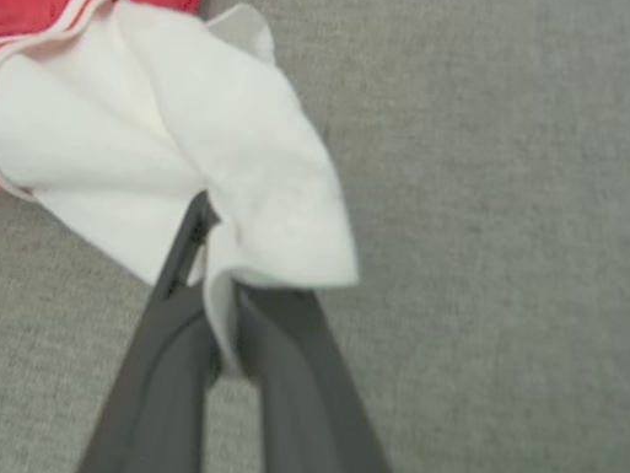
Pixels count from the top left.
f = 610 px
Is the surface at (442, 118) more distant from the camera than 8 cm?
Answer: yes
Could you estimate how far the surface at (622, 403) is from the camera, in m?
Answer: roughly 0.162 m
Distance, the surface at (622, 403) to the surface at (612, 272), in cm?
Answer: roughly 3.4 cm
